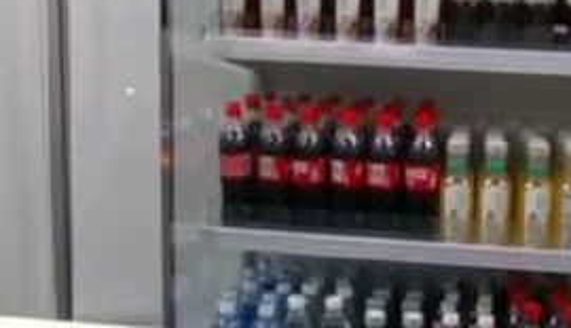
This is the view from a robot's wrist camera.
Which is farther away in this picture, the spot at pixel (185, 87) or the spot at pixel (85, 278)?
The more distant is the spot at pixel (85, 278).
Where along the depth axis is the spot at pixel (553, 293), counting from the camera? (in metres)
Roughly 1.33 m from the viewpoint.
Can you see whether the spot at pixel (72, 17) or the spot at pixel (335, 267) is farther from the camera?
Looks like the spot at pixel (72, 17).
